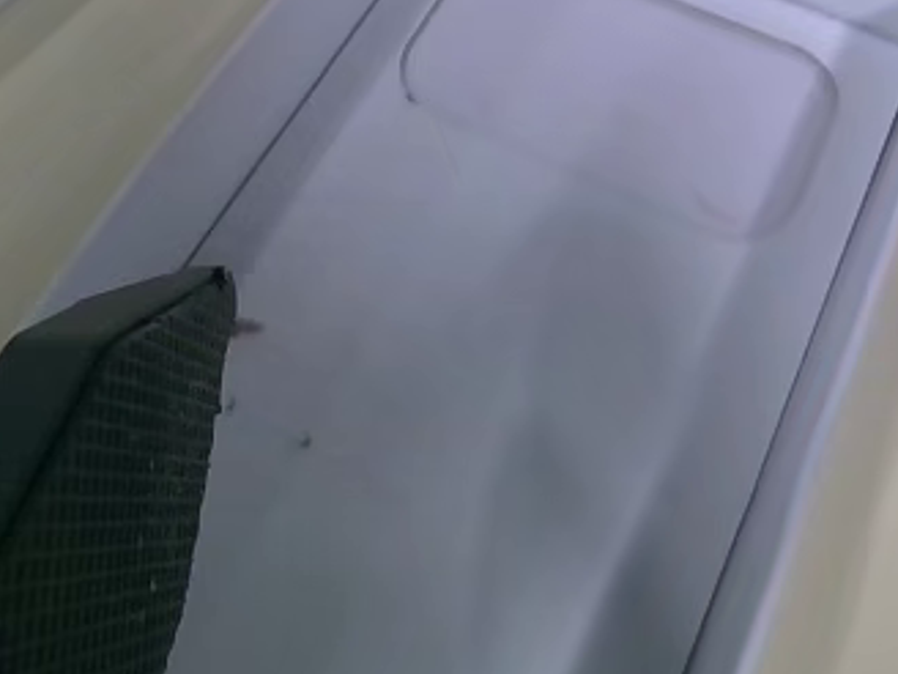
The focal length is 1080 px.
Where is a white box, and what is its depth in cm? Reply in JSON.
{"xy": [551, 168], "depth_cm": 19.3}
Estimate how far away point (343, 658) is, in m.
0.147
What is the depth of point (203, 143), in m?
0.187
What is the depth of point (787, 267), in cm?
18.2
